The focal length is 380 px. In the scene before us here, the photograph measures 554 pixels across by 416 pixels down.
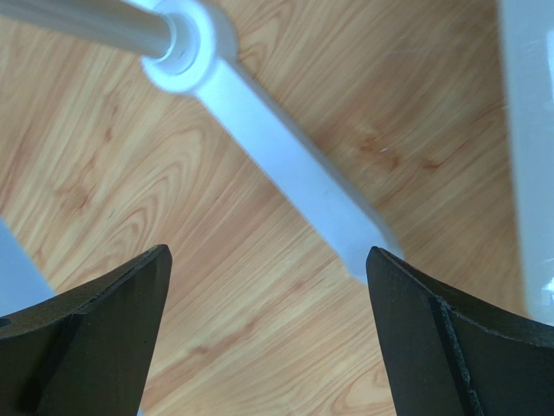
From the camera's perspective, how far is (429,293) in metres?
0.096

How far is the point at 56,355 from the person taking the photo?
69 mm

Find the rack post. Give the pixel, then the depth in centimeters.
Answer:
(89,22), 16.3 centimeters

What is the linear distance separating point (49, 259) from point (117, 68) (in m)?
0.204

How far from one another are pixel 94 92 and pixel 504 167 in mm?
294

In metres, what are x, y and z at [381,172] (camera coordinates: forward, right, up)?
(0.222, 0.061, 0.021)

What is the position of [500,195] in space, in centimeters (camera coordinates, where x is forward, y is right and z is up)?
(20.0, 11.9, 0.7)

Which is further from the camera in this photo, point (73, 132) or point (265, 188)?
point (73, 132)

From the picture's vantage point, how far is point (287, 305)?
0.264 m

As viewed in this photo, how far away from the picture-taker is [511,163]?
0.641ft

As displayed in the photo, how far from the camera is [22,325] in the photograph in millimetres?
72

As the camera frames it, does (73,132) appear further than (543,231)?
Yes

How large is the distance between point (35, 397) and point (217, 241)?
0.705 feet

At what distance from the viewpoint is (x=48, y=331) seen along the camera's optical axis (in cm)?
6.8

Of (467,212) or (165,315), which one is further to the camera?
(165,315)

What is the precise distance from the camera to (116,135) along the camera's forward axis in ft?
0.976

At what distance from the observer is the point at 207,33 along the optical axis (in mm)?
222

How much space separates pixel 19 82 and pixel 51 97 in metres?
0.042
